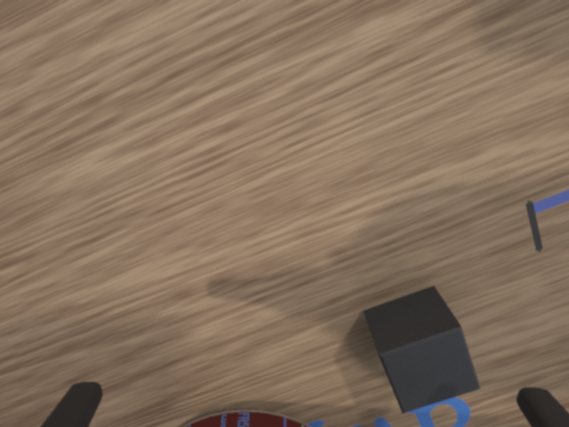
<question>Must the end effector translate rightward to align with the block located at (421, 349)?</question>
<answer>Yes</answer>
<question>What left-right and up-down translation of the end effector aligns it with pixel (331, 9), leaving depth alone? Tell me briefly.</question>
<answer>Approximately 0.5 centimeters to the right and 7.1 centimeters up.</answer>
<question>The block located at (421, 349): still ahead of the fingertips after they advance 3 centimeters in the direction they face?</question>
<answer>No</answer>
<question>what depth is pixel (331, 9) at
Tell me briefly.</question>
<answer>Its depth is about 9.9 centimeters.</answer>
